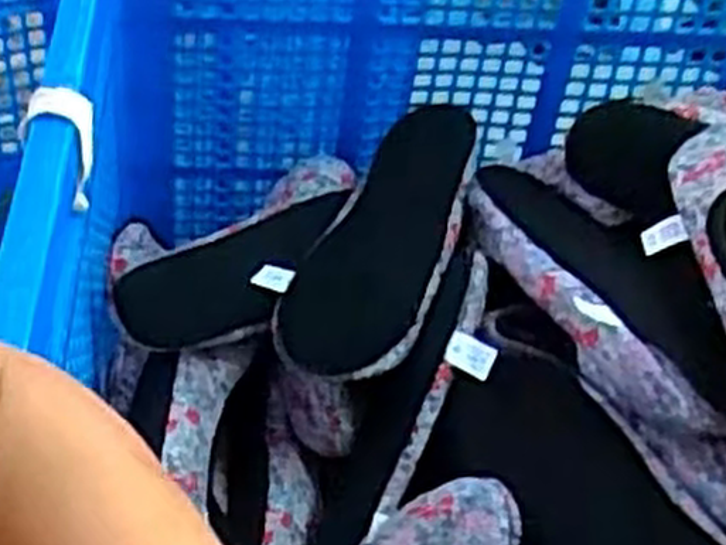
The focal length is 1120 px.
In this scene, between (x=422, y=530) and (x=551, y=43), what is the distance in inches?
16.36

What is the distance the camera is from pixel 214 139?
0.94 metres

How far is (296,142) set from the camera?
3.103ft

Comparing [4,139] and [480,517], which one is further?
[4,139]

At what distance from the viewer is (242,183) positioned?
96.3 centimetres

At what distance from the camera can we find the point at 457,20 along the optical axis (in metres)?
0.88

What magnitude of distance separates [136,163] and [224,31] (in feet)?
0.43

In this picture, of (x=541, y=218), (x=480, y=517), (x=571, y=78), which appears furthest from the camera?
(x=571, y=78)

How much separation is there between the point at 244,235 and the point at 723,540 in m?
0.37

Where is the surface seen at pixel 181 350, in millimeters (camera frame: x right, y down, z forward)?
(-124, 53, 755)

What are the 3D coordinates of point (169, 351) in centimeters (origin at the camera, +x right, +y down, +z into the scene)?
(-13.3, 5.4, 75.3)

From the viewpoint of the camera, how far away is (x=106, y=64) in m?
0.83

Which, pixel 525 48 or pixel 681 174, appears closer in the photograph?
pixel 681 174

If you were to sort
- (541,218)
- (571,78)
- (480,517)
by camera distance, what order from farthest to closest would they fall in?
1. (571,78)
2. (541,218)
3. (480,517)

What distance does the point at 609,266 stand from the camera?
77.6 cm

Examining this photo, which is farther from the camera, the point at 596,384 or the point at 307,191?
the point at 307,191

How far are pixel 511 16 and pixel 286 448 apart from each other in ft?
1.21

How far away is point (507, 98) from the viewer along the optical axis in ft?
3.05

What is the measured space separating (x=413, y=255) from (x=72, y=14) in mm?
312

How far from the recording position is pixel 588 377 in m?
0.71

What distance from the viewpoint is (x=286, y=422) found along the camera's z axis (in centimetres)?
81.5

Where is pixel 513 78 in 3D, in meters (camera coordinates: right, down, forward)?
(0.115, -0.153, 0.918)

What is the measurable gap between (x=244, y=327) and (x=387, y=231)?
0.12m
